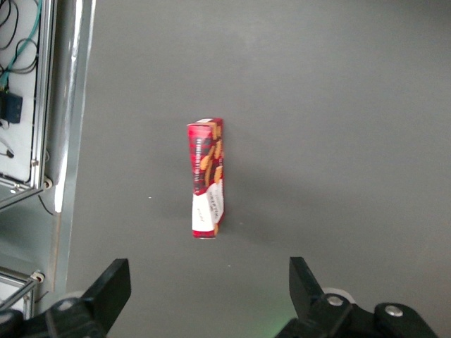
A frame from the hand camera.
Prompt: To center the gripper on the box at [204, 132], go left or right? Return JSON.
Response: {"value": "left"}

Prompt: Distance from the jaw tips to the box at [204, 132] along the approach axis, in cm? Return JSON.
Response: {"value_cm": 30.8}

